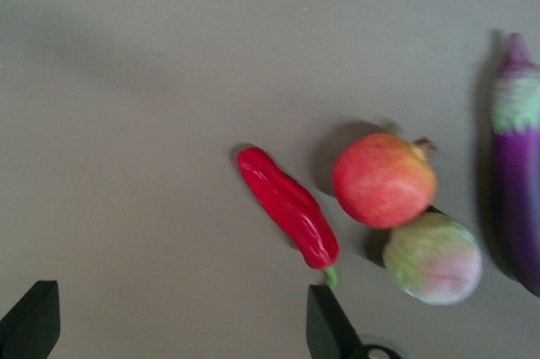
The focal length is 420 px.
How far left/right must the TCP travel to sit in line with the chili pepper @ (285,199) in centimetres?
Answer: Around 7.7 cm right.
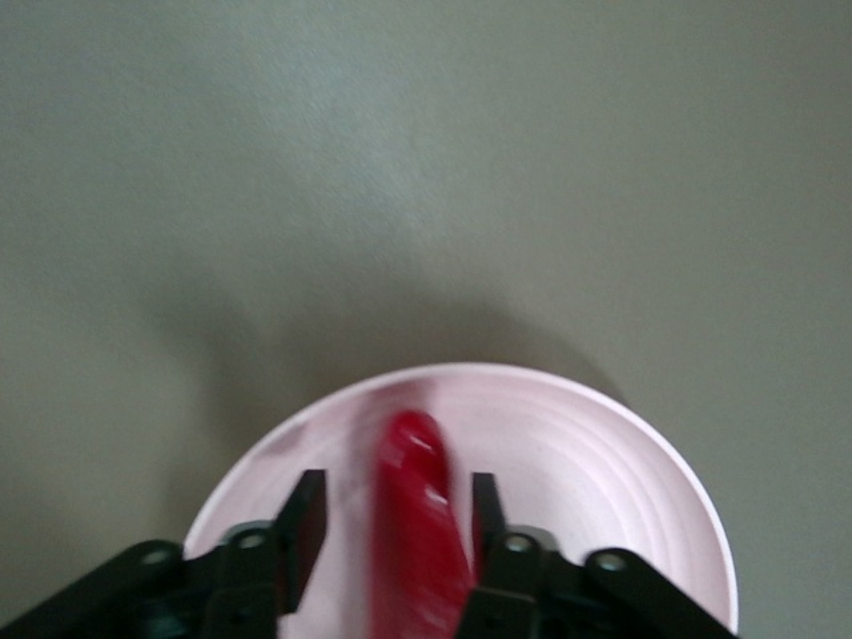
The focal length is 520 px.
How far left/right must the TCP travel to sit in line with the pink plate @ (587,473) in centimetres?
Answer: Around 7.0 cm right.
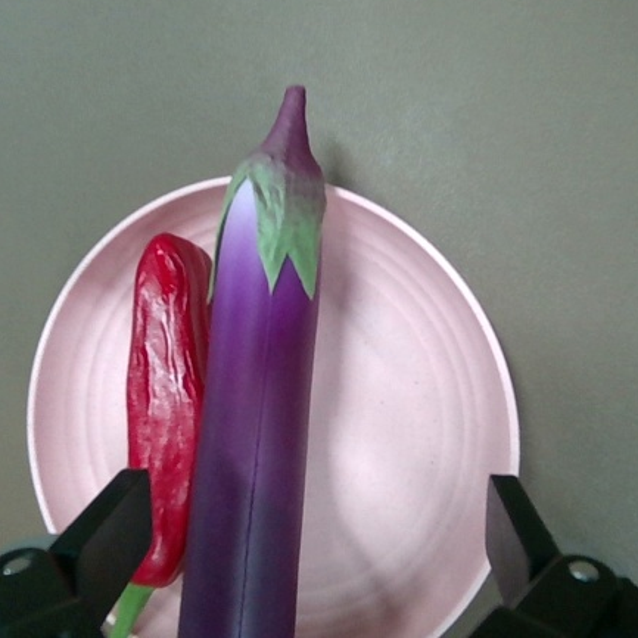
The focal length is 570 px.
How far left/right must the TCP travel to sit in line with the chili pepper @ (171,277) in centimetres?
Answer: Around 6.1 cm left.
